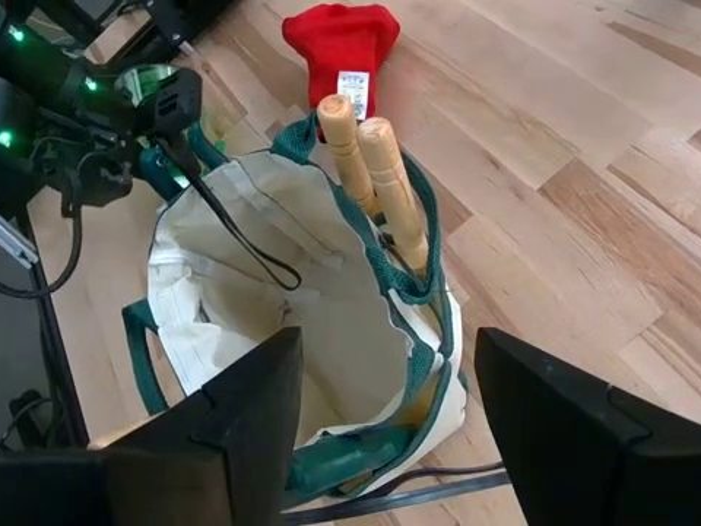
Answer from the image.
Input: Depth estimate for the surface at (487, 355), please. (in cm)
Output: about 9.7 centimeters
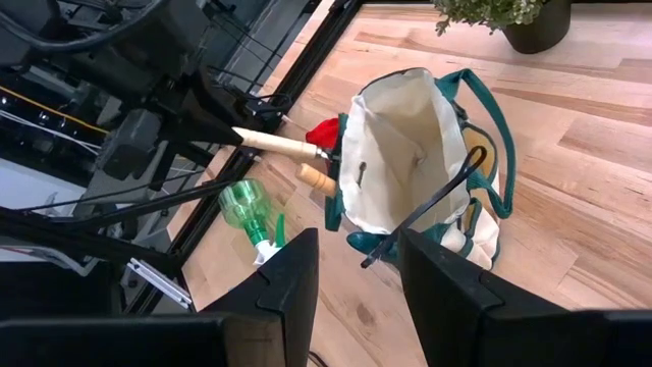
Input: Depth estimate for the surface at (373, 55), please. (in cm)
Output: about 64.1 centimeters
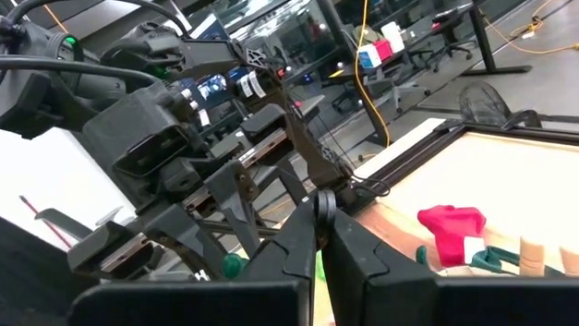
Input: Depth estimate for the surface at (426, 177), please. (in cm)
Output: about 70.8 centimeters
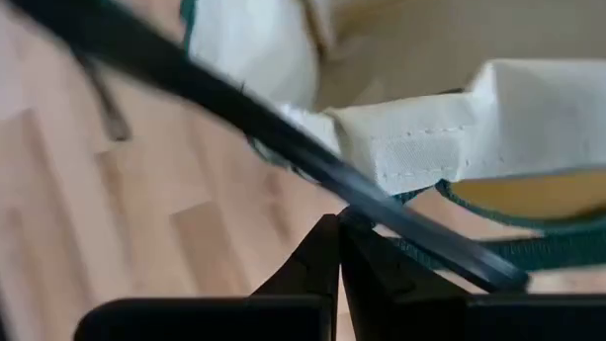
Input: Depth estimate for the surface at (163, 206), please. (in cm)
Output: about 24.4 centimeters
